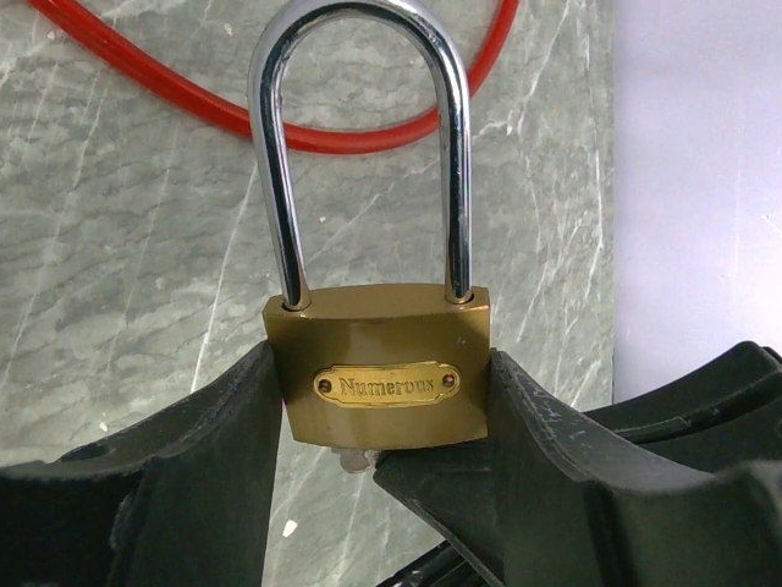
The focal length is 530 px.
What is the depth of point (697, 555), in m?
0.045
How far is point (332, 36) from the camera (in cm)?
30.6
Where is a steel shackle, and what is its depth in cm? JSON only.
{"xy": [451, 88], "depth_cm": 11.5}
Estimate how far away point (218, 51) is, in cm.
25.9
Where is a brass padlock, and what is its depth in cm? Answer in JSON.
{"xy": [380, 347], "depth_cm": 13.1}
